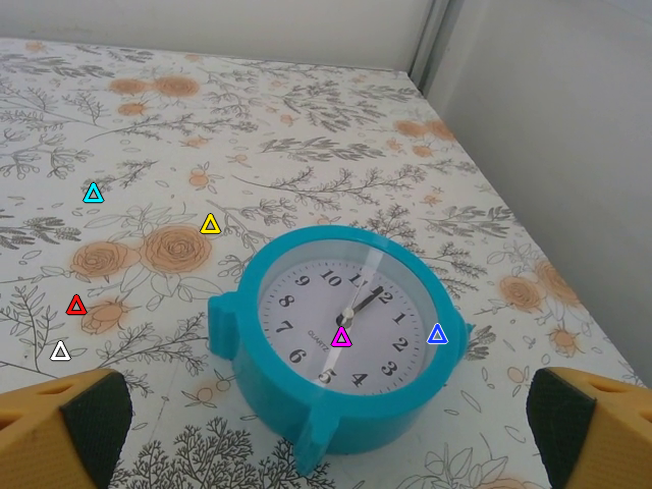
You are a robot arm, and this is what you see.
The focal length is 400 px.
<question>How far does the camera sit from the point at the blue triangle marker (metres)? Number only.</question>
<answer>0.187</answer>
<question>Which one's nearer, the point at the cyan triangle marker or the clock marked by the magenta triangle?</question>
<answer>clock marked by the magenta triangle</answer>
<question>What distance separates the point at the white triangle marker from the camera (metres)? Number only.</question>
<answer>0.186</answer>
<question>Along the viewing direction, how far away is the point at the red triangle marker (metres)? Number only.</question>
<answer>0.204</answer>
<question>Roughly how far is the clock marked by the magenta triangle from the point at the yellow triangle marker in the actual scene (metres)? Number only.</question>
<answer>0.123</answer>
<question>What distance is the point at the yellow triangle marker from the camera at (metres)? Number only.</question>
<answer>0.260</answer>
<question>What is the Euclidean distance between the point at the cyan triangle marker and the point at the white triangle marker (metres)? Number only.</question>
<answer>0.114</answer>
